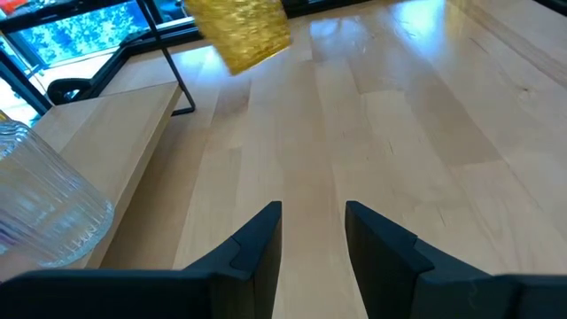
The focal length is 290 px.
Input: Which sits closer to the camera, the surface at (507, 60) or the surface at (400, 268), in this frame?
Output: the surface at (400, 268)
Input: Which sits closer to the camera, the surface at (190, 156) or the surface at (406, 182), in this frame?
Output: the surface at (406, 182)
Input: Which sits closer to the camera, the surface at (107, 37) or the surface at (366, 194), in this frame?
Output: the surface at (366, 194)
